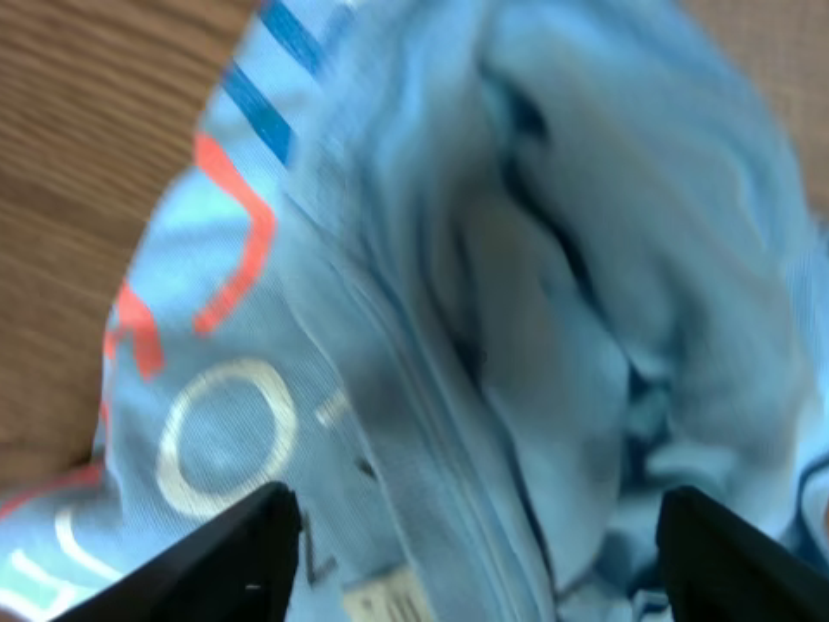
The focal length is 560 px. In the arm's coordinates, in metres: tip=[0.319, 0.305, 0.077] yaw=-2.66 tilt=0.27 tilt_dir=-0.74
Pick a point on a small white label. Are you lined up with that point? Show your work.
Small white label: at (384, 596)
Going straight down, the gripper lands at: (482, 478)
Offset right in the picture ≈ -0.019 m
Offset up in the picture ≈ -0.025 m
Picture right, in the arm's axes = (cos(yaw), sin(yaw)) = (cos(-2.66), sin(-2.66)) = (-0.886, -0.463)
Picture up, in the arm's axes = (-sin(yaw), cos(yaw)) = (0.463, -0.886)
Move = offset right · picture right + offset up · picture up = -0.019 · (-0.886, -0.463) + (-0.025) · (0.463, -0.886) = (0.005, 0.031) m
New position = tip + move = (0.319, 0.305) + (0.005, 0.031) = (0.324, 0.336) m
Length of the move = √(0.005² + 0.031²) = 0.031 m
Lined up (within 0.02 m)? 0.031 ≥ 0.02, so no
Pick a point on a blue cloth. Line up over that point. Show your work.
Blue cloth: at (487, 317)
Going straight down, the gripper lands at: (482, 478)
Offset right in the picture ≈ 0.000 m
Offset up in the picture ≈ 0.030 m
Picture right, in the arm's axes = (cos(yaw), sin(yaw)) = (cos(-2.66), sin(-2.66)) = (-0.886, -0.463)
Picture up, in the arm's axes = (-sin(yaw), cos(yaw)) = (0.463, -0.886)
Move = offset right · picture right + offset up · picture up = 0.000 · (-0.886, -0.463) + 0.030 · (0.463, -0.886) = (0.014, -0.027) m
New position = tip + move = (0.319, 0.305) + (0.014, -0.027) = (0.333, 0.278) m
Length of the move = √(0.014² + (-0.027)²) = 0.030 m
Lined up already (within 0.02 m)? 0.030 ≥ 0.02, so no
